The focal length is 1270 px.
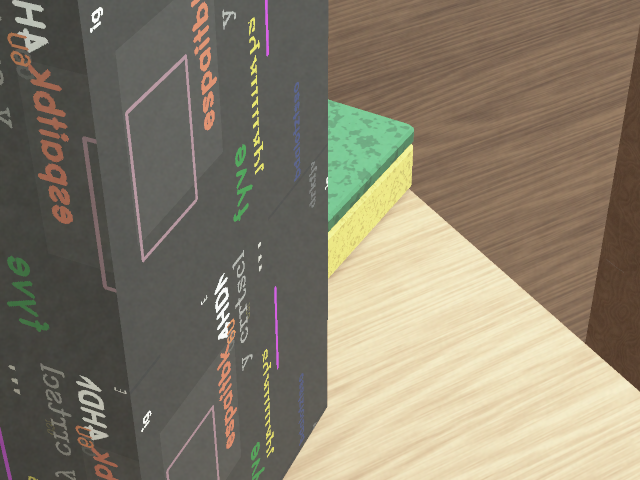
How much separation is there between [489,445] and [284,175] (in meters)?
0.11

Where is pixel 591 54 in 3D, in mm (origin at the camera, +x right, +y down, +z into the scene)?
(385, -263, 1808)

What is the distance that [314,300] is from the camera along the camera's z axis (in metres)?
0.32

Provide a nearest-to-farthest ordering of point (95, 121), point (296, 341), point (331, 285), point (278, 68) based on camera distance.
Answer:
point (95, 121) < point (278, 68) < point (296, 341) < point (331, 285)

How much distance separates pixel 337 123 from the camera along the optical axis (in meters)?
0.43

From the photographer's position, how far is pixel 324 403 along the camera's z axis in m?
0.35

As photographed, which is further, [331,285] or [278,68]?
[331,285]

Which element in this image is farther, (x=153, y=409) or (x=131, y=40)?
(x=153, y=409)

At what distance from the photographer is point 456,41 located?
1.84 meters

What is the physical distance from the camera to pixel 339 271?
40.5cm

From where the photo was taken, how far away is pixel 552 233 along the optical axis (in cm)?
148.4

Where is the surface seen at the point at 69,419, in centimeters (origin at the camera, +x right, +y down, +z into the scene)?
(-4.9, 3.5, 25.1)

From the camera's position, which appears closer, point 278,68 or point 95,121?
point 95,121

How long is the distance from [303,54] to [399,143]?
147 mm

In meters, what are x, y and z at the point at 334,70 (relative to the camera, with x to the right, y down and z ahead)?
(0.020, -0.236, 1.775)

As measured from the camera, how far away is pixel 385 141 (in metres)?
0.42

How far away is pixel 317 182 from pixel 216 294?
0.167ft

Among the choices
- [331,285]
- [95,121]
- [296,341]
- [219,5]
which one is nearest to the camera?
[95,121]

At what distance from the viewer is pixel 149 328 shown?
23.8 centimetres

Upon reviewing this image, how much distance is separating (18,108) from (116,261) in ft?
0.10

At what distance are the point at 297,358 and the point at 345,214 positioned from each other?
0.09 metres

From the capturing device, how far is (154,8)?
8.22 inches

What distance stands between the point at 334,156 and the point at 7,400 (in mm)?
179
